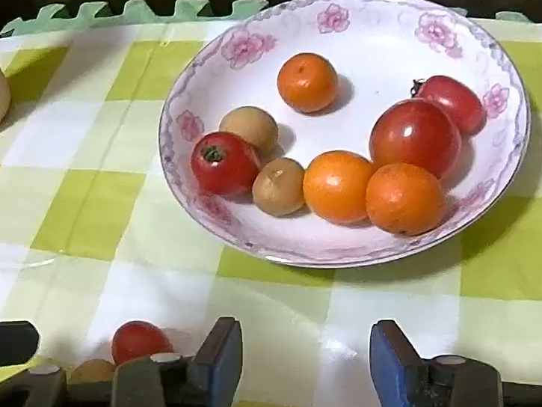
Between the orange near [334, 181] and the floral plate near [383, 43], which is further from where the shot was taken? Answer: The floral plate is more distant.
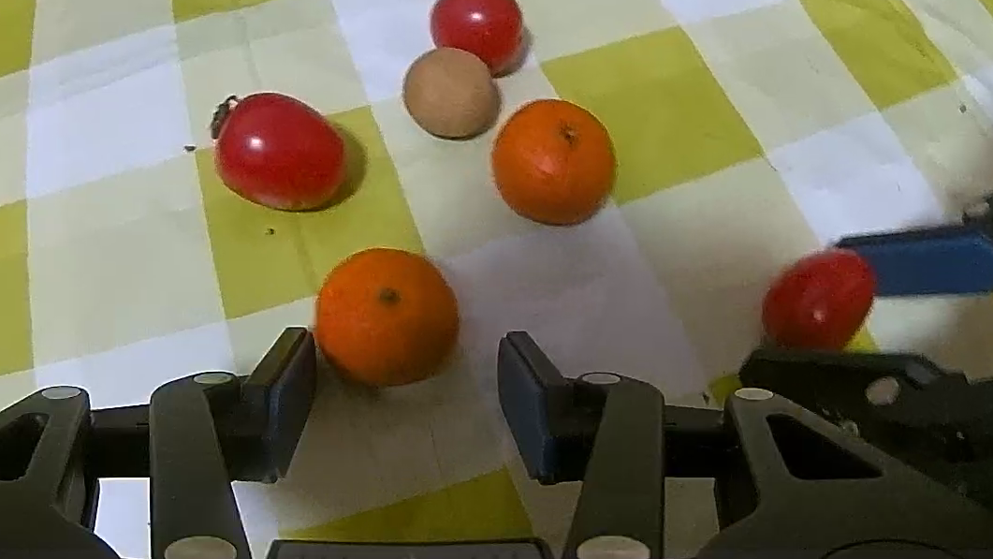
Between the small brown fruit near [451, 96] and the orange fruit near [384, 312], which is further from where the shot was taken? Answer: The small brown fruit is more distant.
